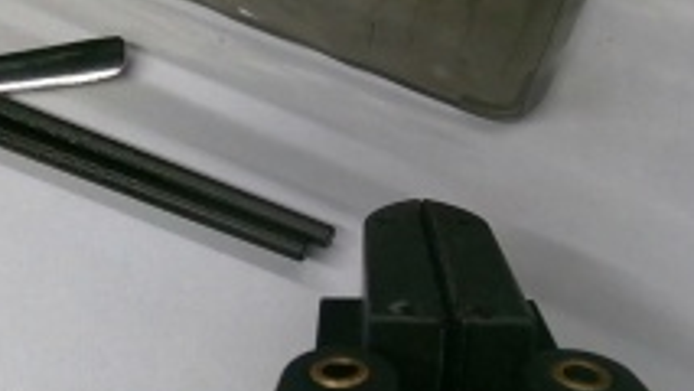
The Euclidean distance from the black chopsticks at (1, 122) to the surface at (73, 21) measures 2.8 centimeters.
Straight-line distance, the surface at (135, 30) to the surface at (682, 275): 12.2 centimeters.
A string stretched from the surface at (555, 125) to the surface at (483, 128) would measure 1.4 centimeters.
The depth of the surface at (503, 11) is 11.1 centimeters.
